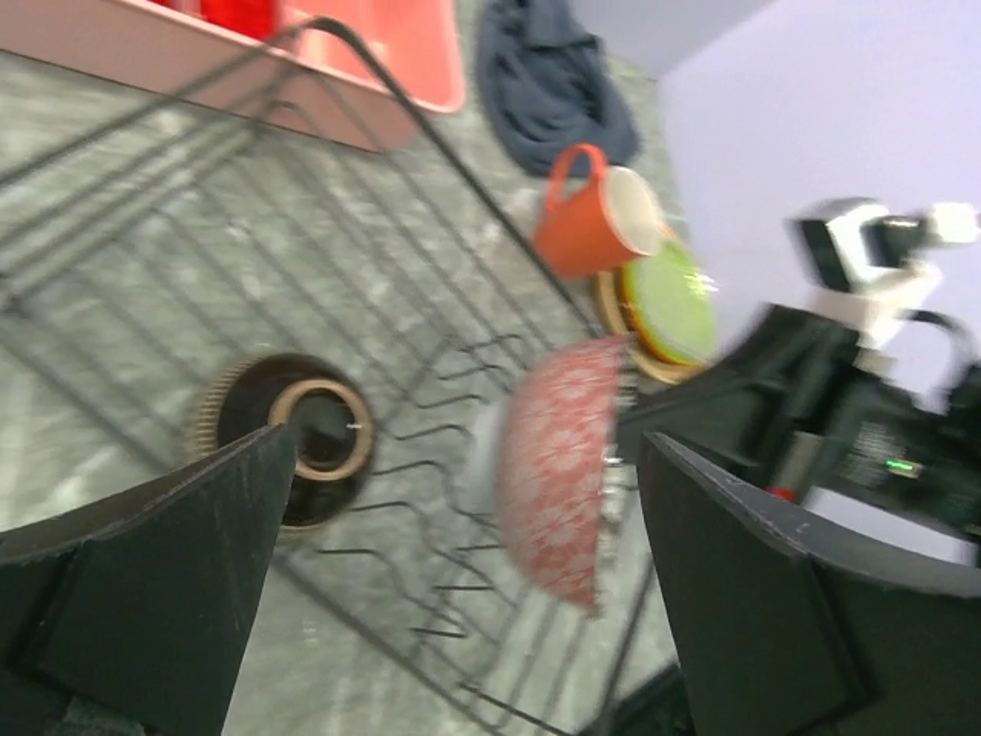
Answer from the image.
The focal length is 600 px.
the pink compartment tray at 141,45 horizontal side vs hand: left
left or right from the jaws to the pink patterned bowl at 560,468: right
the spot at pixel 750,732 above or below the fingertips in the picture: below
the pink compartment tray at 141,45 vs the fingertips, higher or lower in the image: higher
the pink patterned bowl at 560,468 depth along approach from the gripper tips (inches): 1.0
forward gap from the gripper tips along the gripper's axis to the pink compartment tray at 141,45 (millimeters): 268
